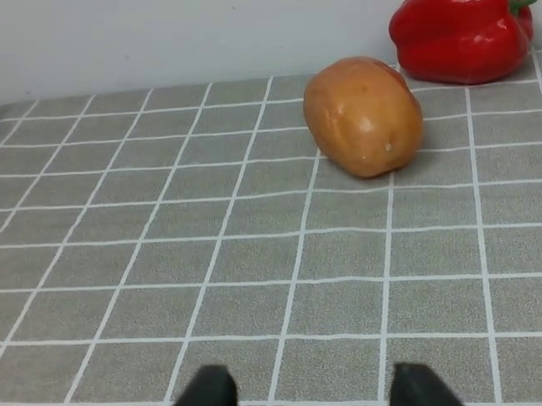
How far apart are the spot at pixel 304,267 and the spot at pixel 118,128 in real space, point to point?
a. 445 mm
b. 219 mm
=> b
camera to the spot at pixel 207,70 distance pls
a. 1062 mm
b. 589 mm
=> b
how far away is the spot at pixel 422,36 from the camera in this shot
a. 500 mm
b. 104 mm
c. 297 mm
d. 176 mm
=> a
What is the distance between the spot at pixel 344,369 and the spot at pixel 355,393, measured point to point?
=> 15 mm.
depth of the spot at pixel 417,171
a. 196 mm
b. 437 mm
c. 293 mm
=> b
